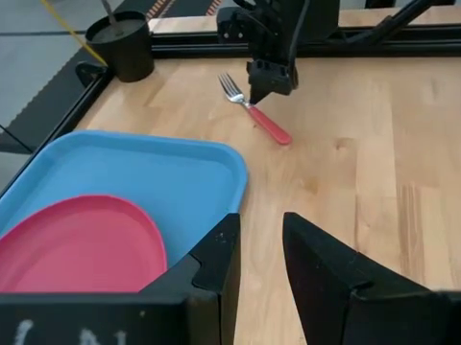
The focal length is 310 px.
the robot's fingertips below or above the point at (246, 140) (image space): Below.
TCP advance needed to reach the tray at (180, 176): 329 millimetres.
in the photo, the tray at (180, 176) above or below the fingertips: Above.
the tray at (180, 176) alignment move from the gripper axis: 88 millimetres left, 101 millimetres down.
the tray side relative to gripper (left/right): Left.
